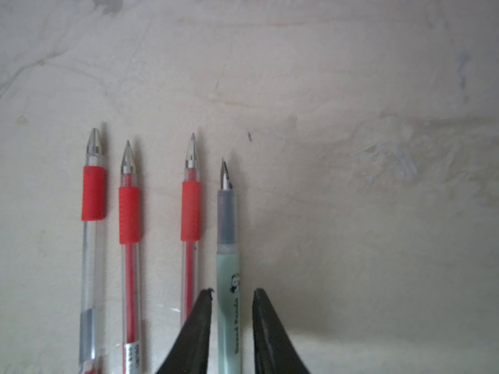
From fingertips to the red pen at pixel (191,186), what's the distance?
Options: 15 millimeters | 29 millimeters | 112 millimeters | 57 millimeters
57 millimeters
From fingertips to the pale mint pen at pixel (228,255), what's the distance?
21 millimeters
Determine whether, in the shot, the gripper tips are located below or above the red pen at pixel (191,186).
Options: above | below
below
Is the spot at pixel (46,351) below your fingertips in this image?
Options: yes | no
yes
